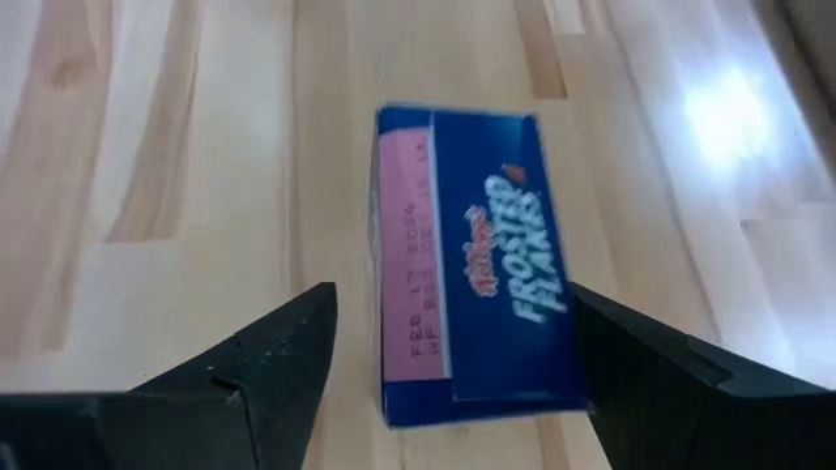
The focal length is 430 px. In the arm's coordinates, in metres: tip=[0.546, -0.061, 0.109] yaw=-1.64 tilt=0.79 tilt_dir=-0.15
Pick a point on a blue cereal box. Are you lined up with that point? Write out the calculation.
Blue cereal box: pixel (477, 300)
Where the gripper would land, going straight down: (455, 303)
Offset right in the image ≈ -0.001 m
Offset up in the image ≈ -0.006 m
Image right, in the arm's axes = (cos(yaw), sin(yaw)) = (cos(-1.64), sin(-1.64)) = (-0.069, -0.998)
Image up, in the arm's axes = (-sin(yaw), cos(yaw)) = (0.998, -0.069)
Move = offset right * image right + offset up * image up = -0.001 * (-0.069, -0.998) + (-0.006) * (0.998, -0.069) = (-0.006, 0.001) m
Target = tip + move = (0.546, -0.061) + (-0.006, 0.001) = (0.540, -0.060) m
Length of the move = sqrt((-0.006)^2 + 0.001^2) = 0.006 m
Lined up (within 0.02 m)? 0.006 < 0.02, so yes
